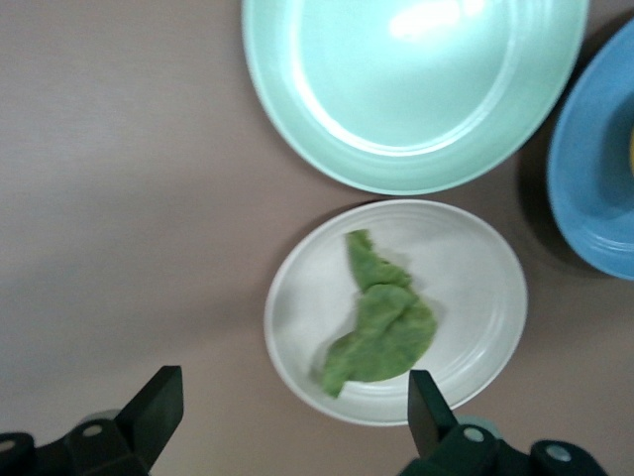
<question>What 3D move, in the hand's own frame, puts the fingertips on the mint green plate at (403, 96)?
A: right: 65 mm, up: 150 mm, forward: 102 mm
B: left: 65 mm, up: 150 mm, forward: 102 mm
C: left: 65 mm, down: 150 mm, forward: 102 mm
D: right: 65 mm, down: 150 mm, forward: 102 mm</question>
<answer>A</answer>
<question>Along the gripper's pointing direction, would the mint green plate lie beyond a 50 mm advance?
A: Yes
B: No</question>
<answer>A</answer>
